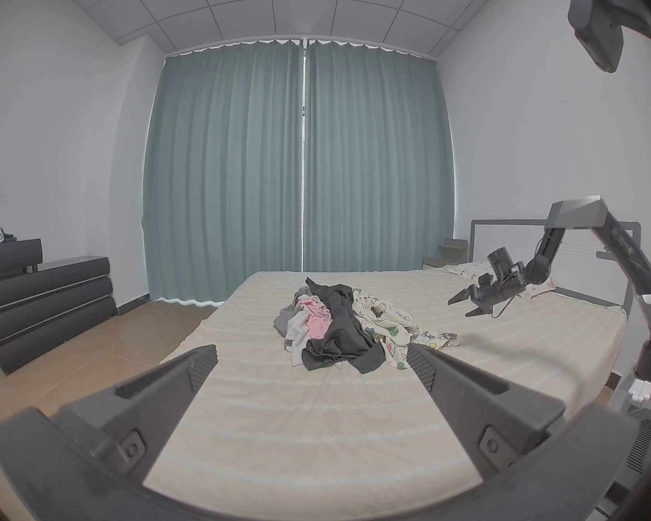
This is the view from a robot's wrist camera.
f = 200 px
Prompt: Which sits in front relative to the camera, the surface at (254, 377) or the surface at (286, 156)? Tell me briefly.
Response: The surface at (254, 377), I think.

Prompt: is the surface at (269, 284) nearer to camera compared to the surface at (261, 94)
(Y/N)
Response: Y

Prompt: camera to the surface at (353, 308) distance pls
Tell me briefly.
Response: Approximately 0.67 m.

Prompt: Tell me whether the surface at (402, 297) is closer to the camera than the surface at (376, 194). (Y/N)
Response: Y

